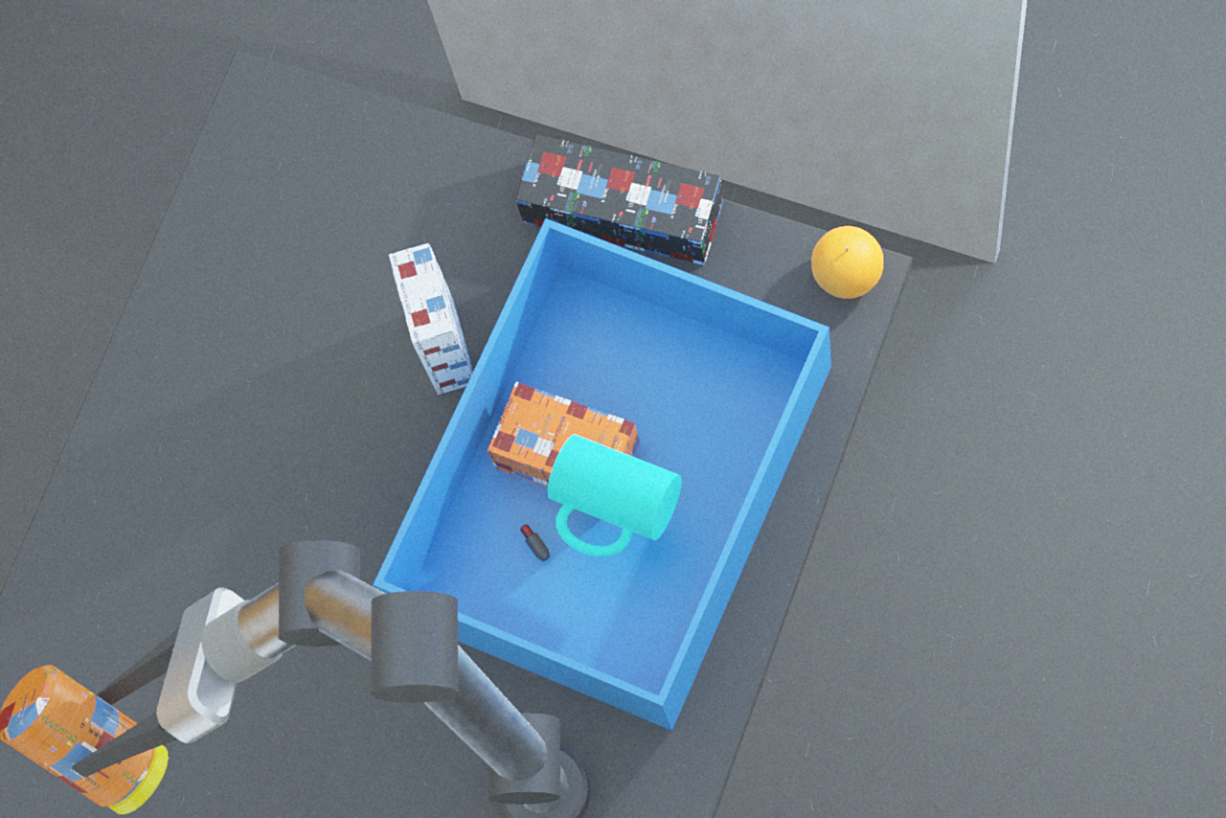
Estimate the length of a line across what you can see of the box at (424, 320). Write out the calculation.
Actual size ~ 4.7 cm
Edges: (408, 325), (455, 312)
Apparent size = sqrt((455 - 408)**2 + (325 - 312)**2) = 49 px
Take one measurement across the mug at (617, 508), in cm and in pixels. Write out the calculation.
Actual size ~ 11.8 cm
Edges: (549, 481), (665, 527)
Apparent size = sqrt((665 - 549)**2 + (527 - 481)**2) = 125 px
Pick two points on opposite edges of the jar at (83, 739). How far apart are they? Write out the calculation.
Actual size ~ 14.7 cm
Edges: (11, 691), (155, 788)
Apparent size = sqrt((155 - 11)**2 + (788 - 691)**2) = 174 px
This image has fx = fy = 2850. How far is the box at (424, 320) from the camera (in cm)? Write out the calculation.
Depth = focal length * actual size / apparent size = 2850 * 4.7 / 49 = 273.4 cm
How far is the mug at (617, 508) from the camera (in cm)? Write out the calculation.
Depth = focal length * actual size / apparent size = 2850 * 11.8 / 125 = 269.0 cm
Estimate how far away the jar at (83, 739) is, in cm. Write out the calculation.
Depth = focal length * actual size / apparent size = 2850 * 14.7 / 174 = 240.8 cm
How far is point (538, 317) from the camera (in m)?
2.887
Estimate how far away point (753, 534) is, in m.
2.778
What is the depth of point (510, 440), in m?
2.786
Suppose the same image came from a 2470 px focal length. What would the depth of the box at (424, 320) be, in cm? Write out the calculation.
Depth = focal length * actual size / apparent size = 2470 * 4.7 / 49 = 236.9 cm
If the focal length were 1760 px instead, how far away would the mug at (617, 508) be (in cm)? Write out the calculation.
Depth = focal length * actual size / apparent size = 1760 * 11.8 / 125 = 166.1 cm
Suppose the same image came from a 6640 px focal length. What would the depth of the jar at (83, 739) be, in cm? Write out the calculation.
Depth = focal length * actual size / apparent size = 6640 * 14.7 / 174 = 561.0 cm
